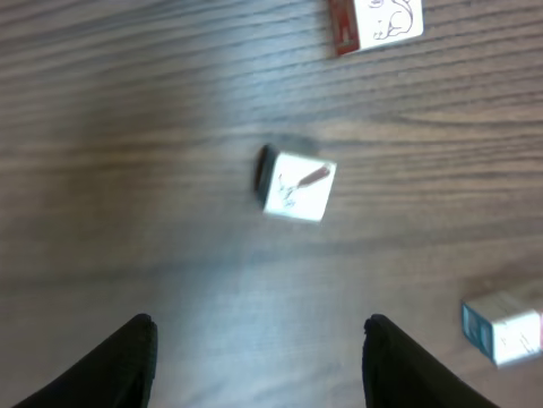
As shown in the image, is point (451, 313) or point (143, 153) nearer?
point (143, 153)

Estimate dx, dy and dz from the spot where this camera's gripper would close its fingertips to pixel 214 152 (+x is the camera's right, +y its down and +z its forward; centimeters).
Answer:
(-2.6, -6.2, 10.2)

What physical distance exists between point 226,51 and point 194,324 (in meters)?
0.16

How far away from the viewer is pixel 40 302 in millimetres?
201

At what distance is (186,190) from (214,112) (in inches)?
1.76

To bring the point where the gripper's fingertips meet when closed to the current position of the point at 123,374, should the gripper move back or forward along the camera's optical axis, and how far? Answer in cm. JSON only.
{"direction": "back", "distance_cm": 2.3}

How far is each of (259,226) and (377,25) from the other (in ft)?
0.38

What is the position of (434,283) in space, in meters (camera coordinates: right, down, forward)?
(0.107, 0.053, 0.246)

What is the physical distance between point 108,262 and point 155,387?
0.295 ft

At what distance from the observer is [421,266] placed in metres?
0.24

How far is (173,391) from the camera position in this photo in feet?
0.76

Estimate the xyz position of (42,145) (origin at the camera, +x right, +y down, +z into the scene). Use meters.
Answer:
(-0.116, -0.029, 0.180)

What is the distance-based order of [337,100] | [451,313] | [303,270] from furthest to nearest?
1. [451,313]
2. [303,270]
3. [337,100]

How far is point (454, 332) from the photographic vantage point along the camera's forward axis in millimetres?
260

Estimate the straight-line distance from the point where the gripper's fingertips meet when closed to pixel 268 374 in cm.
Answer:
16.7

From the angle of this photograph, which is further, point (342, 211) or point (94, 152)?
point (342, 211)

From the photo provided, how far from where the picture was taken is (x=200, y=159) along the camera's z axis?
19.6 centimetres

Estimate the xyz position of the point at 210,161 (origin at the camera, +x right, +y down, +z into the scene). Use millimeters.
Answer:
(-33, -23, 197)

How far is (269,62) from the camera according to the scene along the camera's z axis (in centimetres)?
18.9

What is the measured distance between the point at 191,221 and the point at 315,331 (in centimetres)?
10.9

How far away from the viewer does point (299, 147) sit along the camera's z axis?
20.4cm

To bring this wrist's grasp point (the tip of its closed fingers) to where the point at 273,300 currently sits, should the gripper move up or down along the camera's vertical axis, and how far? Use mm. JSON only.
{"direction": "down", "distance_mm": 26}

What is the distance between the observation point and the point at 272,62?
189 millimetres

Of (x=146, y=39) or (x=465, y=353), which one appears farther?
(x=465, y=353)

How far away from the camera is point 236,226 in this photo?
0.689ft

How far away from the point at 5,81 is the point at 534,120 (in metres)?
0.29

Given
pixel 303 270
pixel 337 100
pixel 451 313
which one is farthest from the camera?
pixel 451 313
